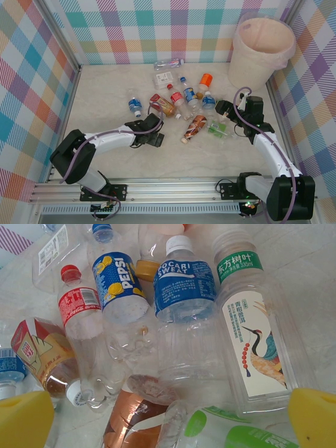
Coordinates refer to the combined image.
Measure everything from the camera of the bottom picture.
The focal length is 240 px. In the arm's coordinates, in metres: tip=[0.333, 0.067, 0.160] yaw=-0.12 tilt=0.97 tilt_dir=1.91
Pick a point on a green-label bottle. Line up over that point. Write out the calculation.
Green-label bottle: pixel (241, 439)
Going straight down, the gripper lands at: (241, 403)
Offset right in the image ≈ -0.005 m
Offset up in the image ≈ -0.023 m
Image right, in the arm's axes = (cos(yaw), sin(yaw)) = (cos(-0.12), sin(-0.12)) = (0.993, -0.120)
Image up, in the arm's axes = (-sin(yaw), cos(yaw)) = (0.120, 0.993)
Move = offset right · image right + offset up · image up = -0.005 · (0.993, -0.120) + (-0.023) · (0.120, 0.993) = (-0.008, -0.022) m
Target = tip + move = (0.333, 0.067) + (-0.008, -0.022) = (0.325, 0.045) m
Length of the move = √((-0.008)² + (-0.022)²) = 0.023 m
Lined up to begin with (within 0.02 m)? 0.023 ≥ 0.02, so no
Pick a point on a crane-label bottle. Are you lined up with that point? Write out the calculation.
Crane-label bottle: pixel (259, 342)
Going straight down, the gripper lands at: (241, 403)
Offset right in the image ≈ 0.018 m
Offset up in the image ≈ 0.040 m
Image right, in the arm's axes = (cos(yaw), sin(yaw)) = (cos(-0.12), sin(-0.12)) = (0.993, -0.120)
Image up, in the arm's axes = (-sin(yaw), cos(yaw)) = (0.120, 0.993)
Move = offset right · image right + offset up · image up = 0.018 · (0.993, -0.120) + 0.040 · (0.120, 0.993) = (0.023, 0.038) m
Target = tip + move = (0.333, 0.067) + (0.023, 0.038) = (0.356, 0.105) m
Length of the move = √(0.023² + 0.038²) = 0.044 m
Lined up (within 0.02 m)? 0.044 ≥ 0.02, so no
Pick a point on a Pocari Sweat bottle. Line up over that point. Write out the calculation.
Pocari Sweat bottle: pixel (183, 288)
Going straight down, the gripper lands at: (241, 403)
Offset right in the image ≈ -0.040 m
Offset up in the image ≈ 0.101 m
Image right, in the arm's axes = (cos(yaw), sin(yaw)) = (cos(-0.12), sin(-0.12)) = (0.993, -0.120)
Image up, in the arm's axes = (-sin(yaw), cos(yaw)) = (0.120, 0.993)
Move = offset right · image right + offset up · image up = -0.040 · (0.993, -0.120) + 0.101 · (0.120, 0.993) = (-0.028, 0.105) m
Target = tip + move = (0.333, 0.067) + (-0.028, 0.105) = (0.305, 0.172) m
Length of the move = √((-0.028)² + 0.105²) = 0.109 m
Lined up to begin with (within 0.02 m)? 0.109 ≥ 0.02, so no
